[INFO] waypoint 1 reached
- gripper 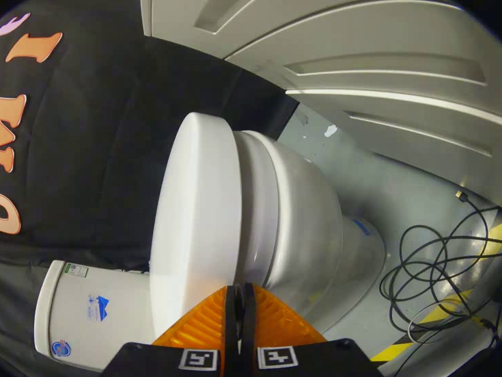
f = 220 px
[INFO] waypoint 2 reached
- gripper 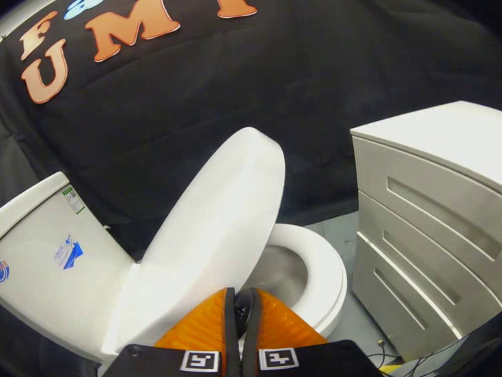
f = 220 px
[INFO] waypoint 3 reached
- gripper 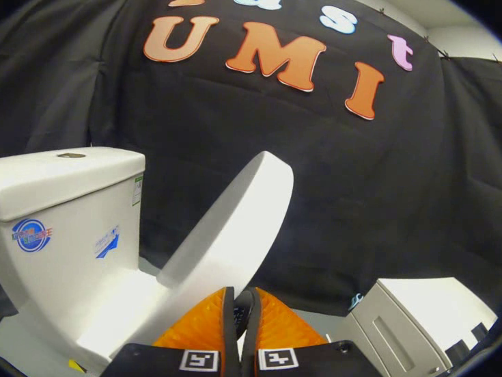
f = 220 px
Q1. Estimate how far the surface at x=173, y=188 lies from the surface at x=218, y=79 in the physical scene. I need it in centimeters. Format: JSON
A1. {"answer_cm": 67}

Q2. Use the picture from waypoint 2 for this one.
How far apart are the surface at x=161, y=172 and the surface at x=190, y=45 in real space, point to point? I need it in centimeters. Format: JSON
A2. {"answer_cm": 65}

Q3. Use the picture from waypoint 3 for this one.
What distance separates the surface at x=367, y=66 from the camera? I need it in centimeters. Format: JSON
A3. {"answer_cm": 88}

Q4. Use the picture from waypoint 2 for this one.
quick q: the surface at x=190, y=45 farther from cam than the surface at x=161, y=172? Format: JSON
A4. {"answer": false}

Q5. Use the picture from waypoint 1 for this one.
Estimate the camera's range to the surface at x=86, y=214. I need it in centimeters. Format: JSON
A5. {"answer_cm": 96}

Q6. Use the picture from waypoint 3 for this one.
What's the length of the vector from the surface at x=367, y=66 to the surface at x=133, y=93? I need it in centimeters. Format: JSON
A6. {"answer_cm": 129}

